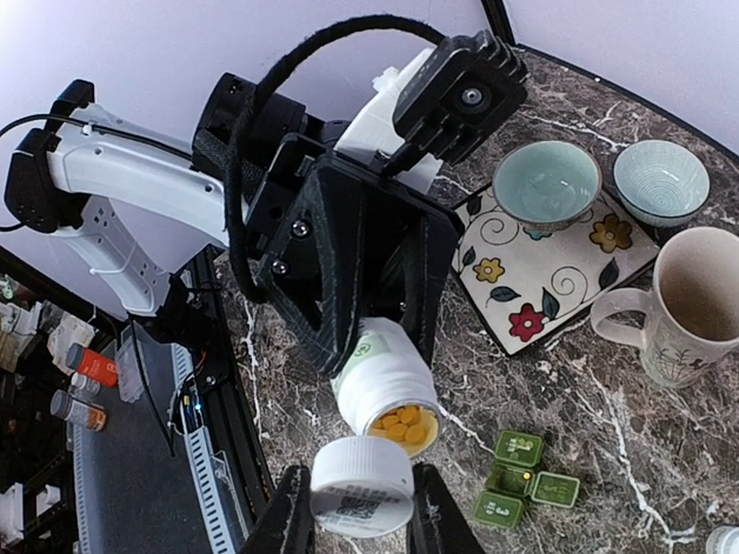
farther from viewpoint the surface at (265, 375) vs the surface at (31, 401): the surface at (31, 401)
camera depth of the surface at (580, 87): 528 millimetres
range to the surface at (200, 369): 571 millimetres
